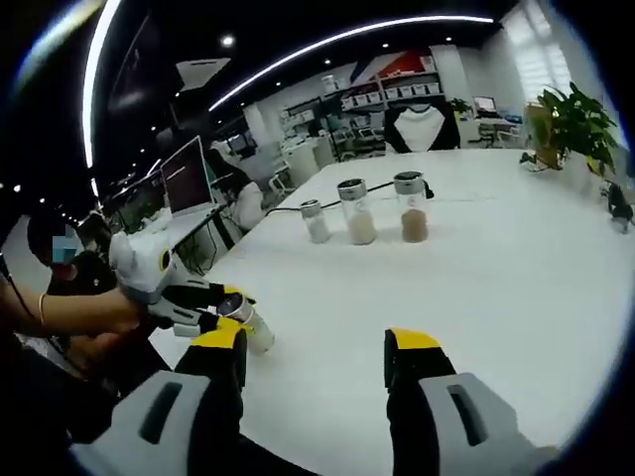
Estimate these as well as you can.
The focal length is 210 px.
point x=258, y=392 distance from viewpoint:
203 mm
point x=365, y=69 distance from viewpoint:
3619 mm
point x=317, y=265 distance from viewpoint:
399 mm
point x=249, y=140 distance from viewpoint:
5378 mm
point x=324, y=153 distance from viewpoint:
3862 mm
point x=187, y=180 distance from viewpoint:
618 mm
